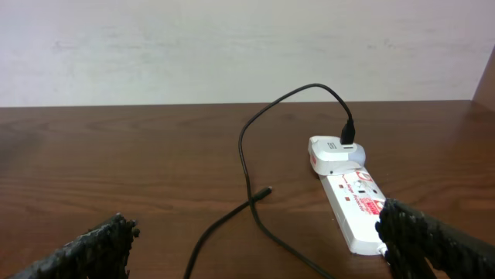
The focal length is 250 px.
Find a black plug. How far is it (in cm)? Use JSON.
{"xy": [348, 135], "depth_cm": 33.9}
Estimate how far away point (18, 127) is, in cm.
52.1
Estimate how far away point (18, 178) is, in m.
0.38
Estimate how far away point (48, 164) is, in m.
0.41
